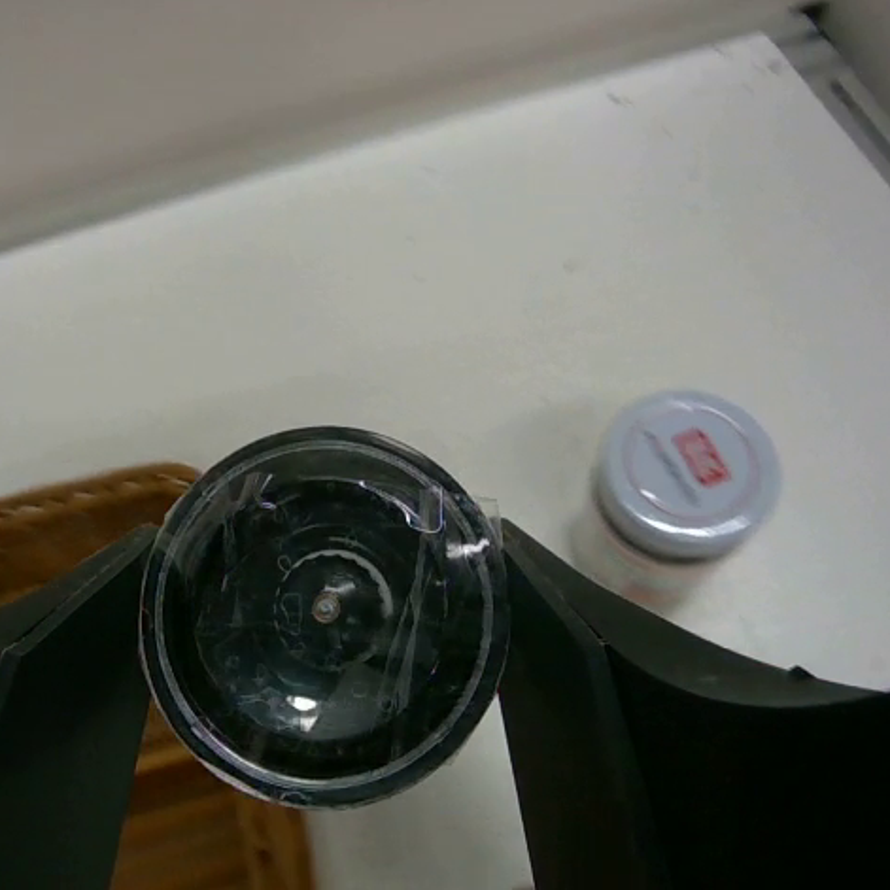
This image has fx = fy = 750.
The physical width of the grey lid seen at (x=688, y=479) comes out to 63mm.
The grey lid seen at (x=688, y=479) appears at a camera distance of 267mm.
